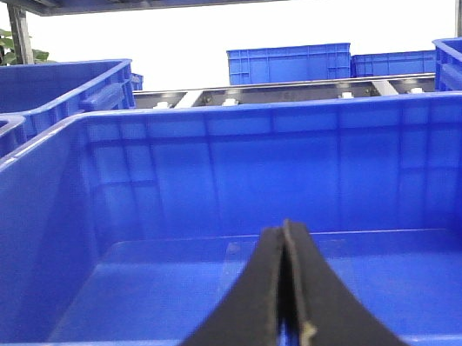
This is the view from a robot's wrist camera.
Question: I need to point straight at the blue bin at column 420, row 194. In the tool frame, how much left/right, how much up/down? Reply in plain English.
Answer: Shift 15.4 cm right and 15.1 cm down.

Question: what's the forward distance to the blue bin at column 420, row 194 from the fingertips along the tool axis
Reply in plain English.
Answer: Roughly 32.6 cm.

